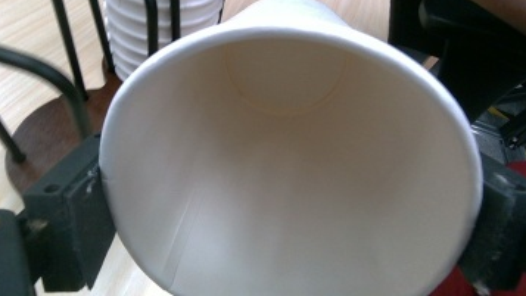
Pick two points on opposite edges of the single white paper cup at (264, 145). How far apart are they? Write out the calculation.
Physical size ≈ 7.4 cm
Edges: (100, 145), (476, 145)
Size in the image = 476 - 100 = 376 px
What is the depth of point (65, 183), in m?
0.064
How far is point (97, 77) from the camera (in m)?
0.284
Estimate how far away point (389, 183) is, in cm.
8.5
